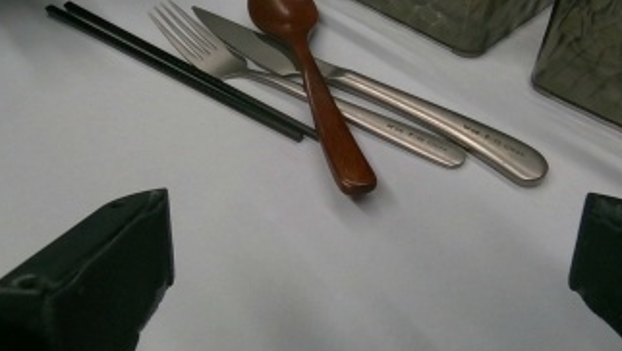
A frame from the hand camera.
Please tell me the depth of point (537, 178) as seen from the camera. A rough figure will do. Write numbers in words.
sixteen centimetres
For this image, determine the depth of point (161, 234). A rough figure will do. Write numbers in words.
seven centimetres
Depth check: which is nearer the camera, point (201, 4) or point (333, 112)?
point (333, 112)
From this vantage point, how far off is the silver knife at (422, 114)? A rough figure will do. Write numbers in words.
nineteen centimetres
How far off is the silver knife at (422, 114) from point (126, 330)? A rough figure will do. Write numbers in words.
sixteen centimetres
